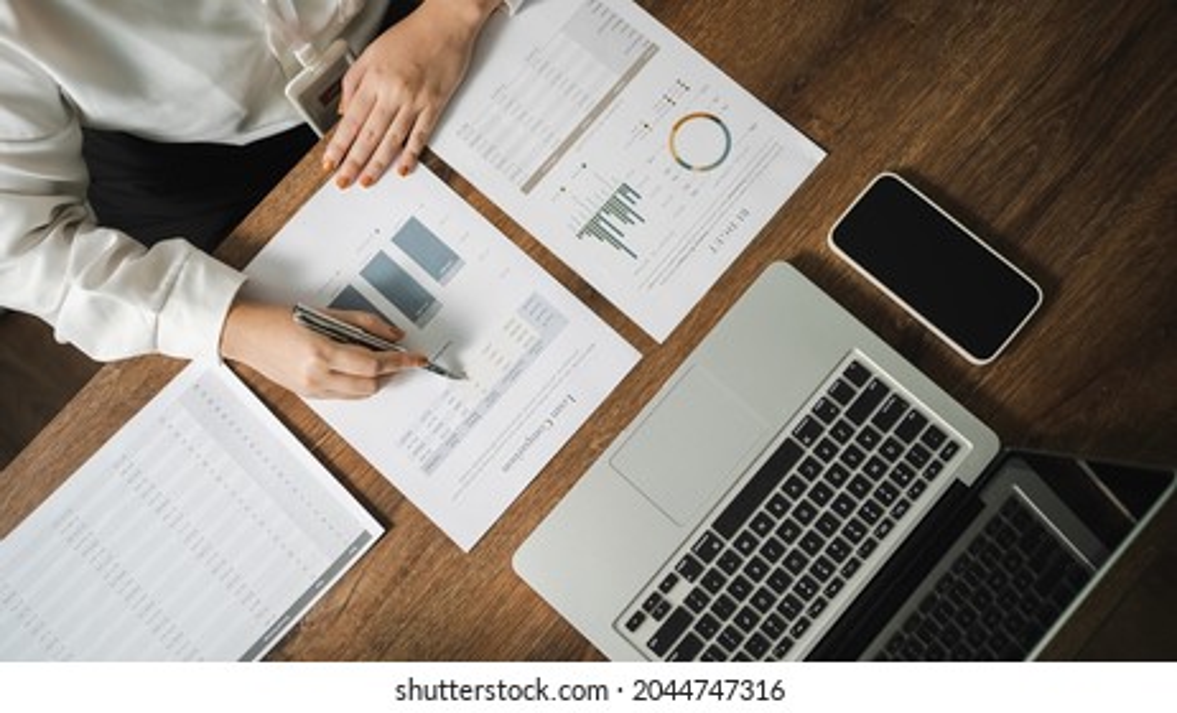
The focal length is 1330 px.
how long is the pen @ (357, 337)
No need to be exact.
=> 14 cm
Is the smartphone more than 3 cm wide, edge to edge?
=> Yep
For a 40 cm opening, is the graph printout @ (457, 329) narrow enough?
=> Yep
Along whichever side is longest, how long is the smartphone? No need to be exact.
=> 15 cm
How wide should I open the fingers to get around the pen @ (357, 337)? No need to be exact.
=> 1 cm
Give me the depth of the smartphone. No need to be exact.
=> 100 cm
How much does the laptop keyboard @ (796, 528) measure along its longest side? No need to be exact.
=> 26 cm
